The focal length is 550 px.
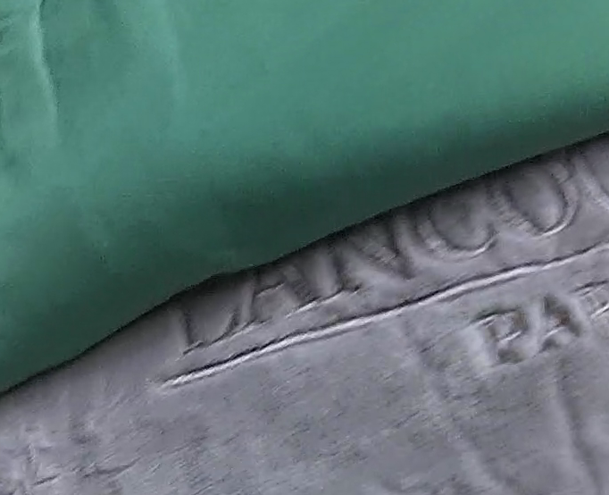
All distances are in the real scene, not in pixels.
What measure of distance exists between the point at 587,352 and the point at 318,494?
0.078m

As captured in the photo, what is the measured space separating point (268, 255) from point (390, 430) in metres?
0.055

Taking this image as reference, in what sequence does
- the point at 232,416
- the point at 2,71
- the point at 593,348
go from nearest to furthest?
the point at 593,348
the point at 232,416
the point at 2,71

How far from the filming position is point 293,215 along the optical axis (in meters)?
0.140

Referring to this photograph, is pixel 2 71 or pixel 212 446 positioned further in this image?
pixel 2 71

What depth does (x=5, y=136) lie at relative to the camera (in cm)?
16.1

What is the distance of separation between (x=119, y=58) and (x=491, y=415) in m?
0.137

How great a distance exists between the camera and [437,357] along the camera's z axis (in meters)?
0.134

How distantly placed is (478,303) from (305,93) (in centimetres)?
6.7

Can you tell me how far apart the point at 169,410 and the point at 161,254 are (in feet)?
0.152

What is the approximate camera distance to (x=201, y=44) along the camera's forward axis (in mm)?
143

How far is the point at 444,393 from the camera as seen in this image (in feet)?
0.425

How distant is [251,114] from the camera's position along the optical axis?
135mm

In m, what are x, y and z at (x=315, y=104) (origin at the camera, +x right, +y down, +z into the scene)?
(0.004, -0.036, 0.136)

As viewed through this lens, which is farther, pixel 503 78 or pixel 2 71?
pixel 2 71

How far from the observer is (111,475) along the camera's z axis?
0.486ft

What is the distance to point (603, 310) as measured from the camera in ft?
0.411

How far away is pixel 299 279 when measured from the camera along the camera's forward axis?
6.15 inches

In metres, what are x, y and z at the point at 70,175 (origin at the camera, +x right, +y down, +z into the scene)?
(-0.063, -0.023, 0.144)

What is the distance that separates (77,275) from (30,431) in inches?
2.58

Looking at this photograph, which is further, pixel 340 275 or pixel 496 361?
pixel 340 275

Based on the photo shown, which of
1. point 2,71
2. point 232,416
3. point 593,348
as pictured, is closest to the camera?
point 593,348

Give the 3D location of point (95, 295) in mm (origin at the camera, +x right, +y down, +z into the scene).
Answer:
(-58, 12, 146)
